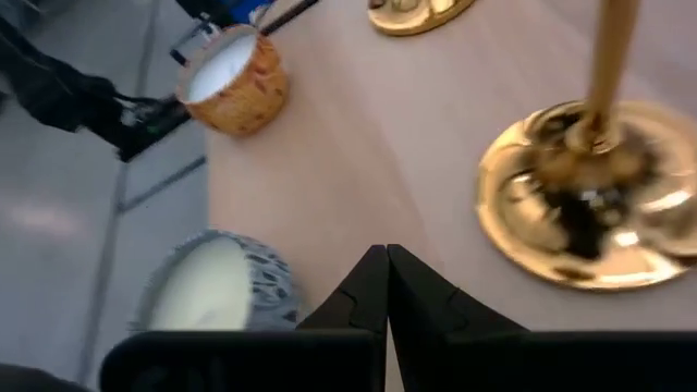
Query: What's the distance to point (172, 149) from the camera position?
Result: 2.09 m
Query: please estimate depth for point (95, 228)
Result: 2.07 m
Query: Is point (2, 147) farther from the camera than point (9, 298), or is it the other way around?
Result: Point (2, 147)
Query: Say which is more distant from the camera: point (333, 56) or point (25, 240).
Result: Point (25, 240)
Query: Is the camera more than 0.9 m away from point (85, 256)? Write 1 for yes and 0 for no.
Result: 1
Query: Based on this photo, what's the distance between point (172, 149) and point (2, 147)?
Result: 2.71 m
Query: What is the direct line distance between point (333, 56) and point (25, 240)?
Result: 3.16 m
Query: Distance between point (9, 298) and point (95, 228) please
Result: 0.72 m
